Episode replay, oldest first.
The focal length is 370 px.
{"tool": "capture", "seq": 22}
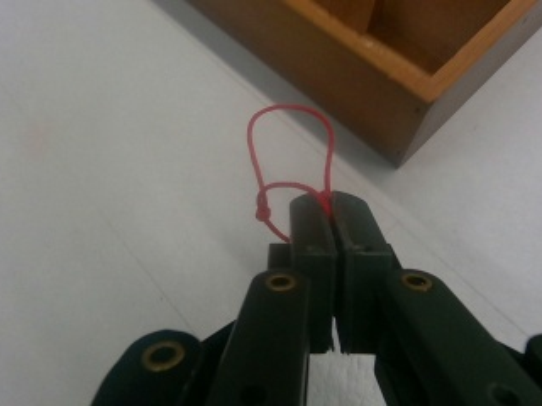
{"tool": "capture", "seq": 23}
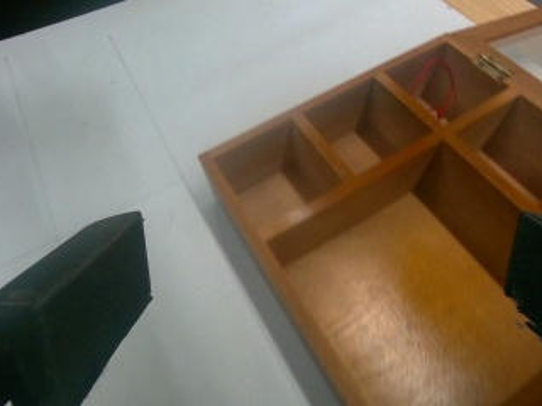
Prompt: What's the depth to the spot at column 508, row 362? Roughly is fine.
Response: 0.19 m.

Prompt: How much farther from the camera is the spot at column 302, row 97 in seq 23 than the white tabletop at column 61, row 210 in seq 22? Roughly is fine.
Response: 0.12 m.

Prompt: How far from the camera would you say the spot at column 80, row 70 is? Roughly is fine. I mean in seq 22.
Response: 0.21 m.

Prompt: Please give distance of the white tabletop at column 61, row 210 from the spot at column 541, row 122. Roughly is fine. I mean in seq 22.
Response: 0.23 m.

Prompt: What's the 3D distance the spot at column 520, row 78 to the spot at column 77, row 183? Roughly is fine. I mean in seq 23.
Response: 0.31 m.

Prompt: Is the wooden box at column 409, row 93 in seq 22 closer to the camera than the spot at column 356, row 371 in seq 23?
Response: Yes.

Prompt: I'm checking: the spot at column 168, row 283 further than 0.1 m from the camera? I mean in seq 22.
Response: Yes.

